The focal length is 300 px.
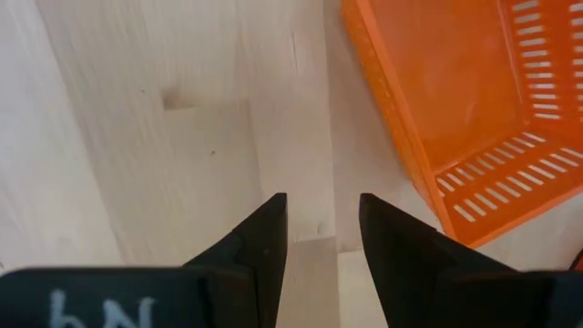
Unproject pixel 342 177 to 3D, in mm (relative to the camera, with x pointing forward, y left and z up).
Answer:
(188, -34, -8)

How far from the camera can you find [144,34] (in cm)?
14.6

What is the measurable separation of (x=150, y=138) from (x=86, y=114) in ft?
0.106

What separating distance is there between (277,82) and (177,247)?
117 mm

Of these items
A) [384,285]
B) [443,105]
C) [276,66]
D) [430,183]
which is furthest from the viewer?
[443,105]

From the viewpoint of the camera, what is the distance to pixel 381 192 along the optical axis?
19.6cm

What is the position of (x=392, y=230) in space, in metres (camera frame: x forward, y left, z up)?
(0.078, -0.027, -0.018)

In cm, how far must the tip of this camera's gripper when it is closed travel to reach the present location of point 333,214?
8.8

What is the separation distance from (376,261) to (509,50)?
17.7cm

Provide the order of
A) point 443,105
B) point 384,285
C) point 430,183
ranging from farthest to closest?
point 443,105 > point 430,183 > point 384,285

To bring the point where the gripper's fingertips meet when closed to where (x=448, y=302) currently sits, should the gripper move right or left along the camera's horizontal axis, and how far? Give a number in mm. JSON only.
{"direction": "right", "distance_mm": 17}

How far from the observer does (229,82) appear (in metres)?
0.159

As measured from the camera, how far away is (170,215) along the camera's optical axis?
0.575ft

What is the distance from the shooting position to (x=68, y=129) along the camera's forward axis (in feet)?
0.498

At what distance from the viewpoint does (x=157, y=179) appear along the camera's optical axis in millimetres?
167

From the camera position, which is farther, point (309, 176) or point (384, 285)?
point (309, 176)

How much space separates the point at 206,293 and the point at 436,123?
188mm

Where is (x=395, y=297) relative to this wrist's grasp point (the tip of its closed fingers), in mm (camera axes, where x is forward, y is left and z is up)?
(-38, -15, -14)

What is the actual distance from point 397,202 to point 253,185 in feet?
0.323

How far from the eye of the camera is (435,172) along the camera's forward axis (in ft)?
0.648

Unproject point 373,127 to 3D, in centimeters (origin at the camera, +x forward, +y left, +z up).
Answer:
(18.1, -5.1, 2.3)

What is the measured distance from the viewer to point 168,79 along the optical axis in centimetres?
15.4

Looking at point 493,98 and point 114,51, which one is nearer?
point 114,51

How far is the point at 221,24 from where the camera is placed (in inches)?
5.92

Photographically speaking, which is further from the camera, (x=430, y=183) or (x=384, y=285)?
(x=430, y=183)

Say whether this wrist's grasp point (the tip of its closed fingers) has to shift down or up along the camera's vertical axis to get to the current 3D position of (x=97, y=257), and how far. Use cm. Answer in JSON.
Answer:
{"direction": "down", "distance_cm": 3.7}
